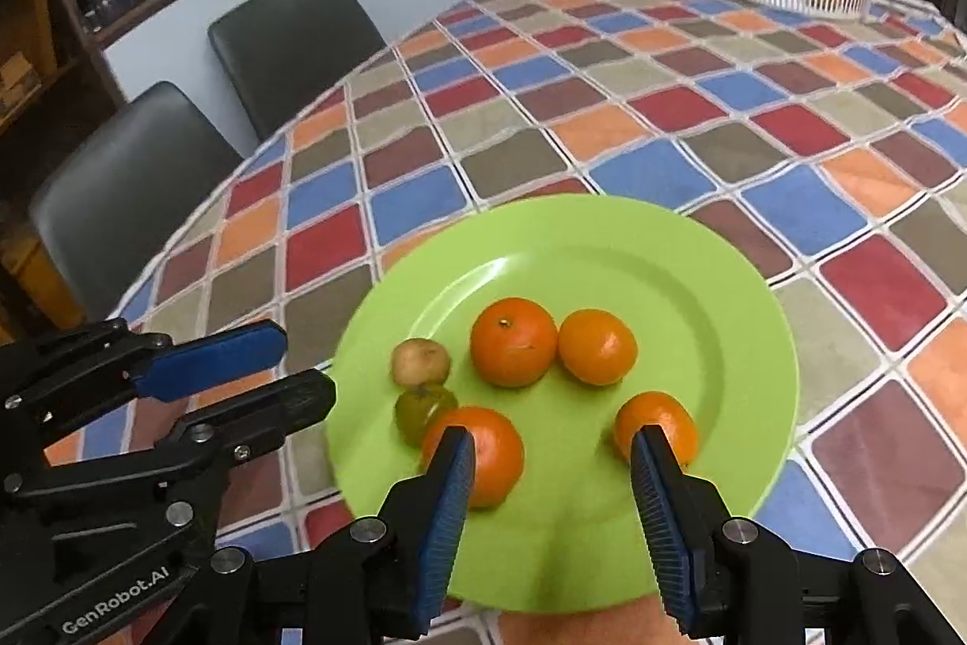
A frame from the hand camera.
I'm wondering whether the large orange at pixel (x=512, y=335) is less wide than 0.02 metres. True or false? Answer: false
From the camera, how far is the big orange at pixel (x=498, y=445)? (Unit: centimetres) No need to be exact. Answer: 18 centimetres
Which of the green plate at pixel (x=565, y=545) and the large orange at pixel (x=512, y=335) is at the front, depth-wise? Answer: the green plate
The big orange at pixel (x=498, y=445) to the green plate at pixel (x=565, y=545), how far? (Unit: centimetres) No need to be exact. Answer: 5 centimetres
